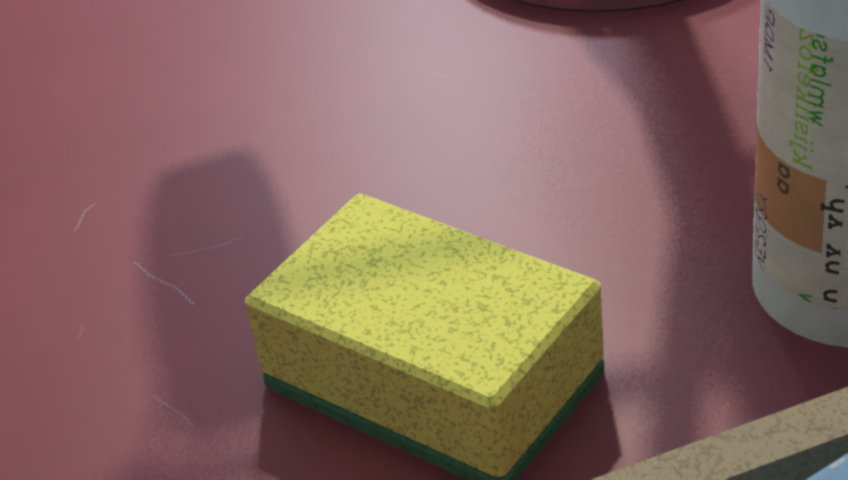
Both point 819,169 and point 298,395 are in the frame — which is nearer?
point 819,169

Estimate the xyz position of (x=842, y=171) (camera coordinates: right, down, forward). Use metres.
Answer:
(0.115, -0.019, 0.454)

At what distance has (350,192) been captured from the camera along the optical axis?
578 mm

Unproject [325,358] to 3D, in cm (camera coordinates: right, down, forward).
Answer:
(-2.8, 3.4, 47.6)

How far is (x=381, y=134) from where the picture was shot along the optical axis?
0.60 metres

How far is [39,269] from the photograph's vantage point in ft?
1.85

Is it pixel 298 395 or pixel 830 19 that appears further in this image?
pixel 298 395

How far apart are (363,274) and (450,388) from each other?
5.4 centimetres

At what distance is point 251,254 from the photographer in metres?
0.56

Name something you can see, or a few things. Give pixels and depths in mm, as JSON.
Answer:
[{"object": "sponge", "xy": [430, 338], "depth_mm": 462}]

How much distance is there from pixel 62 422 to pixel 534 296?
0.15 meters

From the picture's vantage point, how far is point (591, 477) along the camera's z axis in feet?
1.53

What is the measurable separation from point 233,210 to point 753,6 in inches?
8.64

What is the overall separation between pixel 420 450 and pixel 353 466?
2.1cm

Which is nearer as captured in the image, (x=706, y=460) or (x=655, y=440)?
(x=706, y=460)

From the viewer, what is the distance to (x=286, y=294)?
0.48m

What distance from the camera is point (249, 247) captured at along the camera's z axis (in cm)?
56.0

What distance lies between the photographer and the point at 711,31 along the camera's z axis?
631 millimetres
